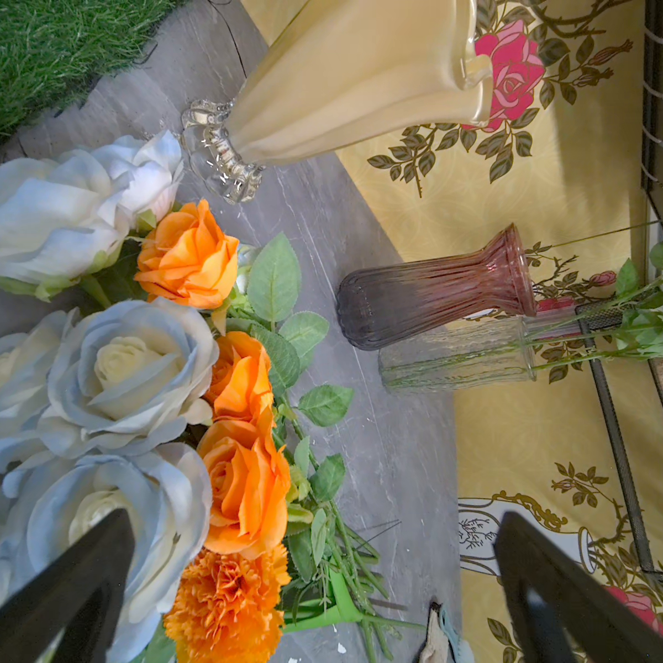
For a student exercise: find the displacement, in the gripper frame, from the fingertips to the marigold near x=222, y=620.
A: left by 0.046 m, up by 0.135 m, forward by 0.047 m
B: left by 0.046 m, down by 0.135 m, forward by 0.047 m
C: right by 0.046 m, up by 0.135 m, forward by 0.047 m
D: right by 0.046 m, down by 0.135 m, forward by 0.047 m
B
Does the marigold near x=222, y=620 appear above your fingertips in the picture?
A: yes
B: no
B
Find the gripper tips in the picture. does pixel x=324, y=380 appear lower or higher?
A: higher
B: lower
A
